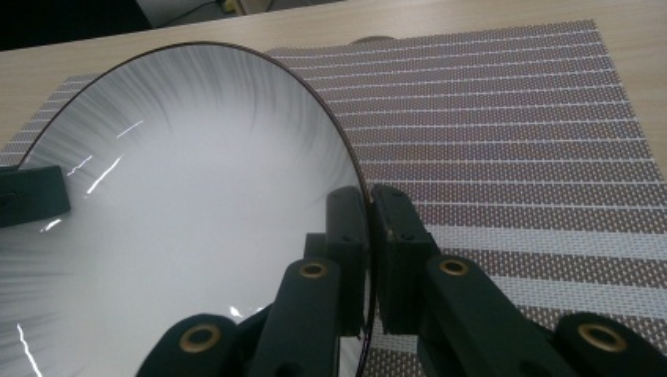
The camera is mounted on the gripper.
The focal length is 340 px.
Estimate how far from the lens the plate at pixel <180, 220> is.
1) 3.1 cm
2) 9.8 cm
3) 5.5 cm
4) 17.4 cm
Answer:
4)
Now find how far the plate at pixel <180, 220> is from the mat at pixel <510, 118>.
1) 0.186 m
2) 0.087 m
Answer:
1)
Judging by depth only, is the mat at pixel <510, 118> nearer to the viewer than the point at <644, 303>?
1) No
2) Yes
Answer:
1)
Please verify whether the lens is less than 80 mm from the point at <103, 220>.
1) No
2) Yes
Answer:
1)
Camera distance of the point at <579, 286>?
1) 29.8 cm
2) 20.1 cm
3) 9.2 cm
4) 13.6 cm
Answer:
4)
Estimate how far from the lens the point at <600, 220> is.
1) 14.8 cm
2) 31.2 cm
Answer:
1)
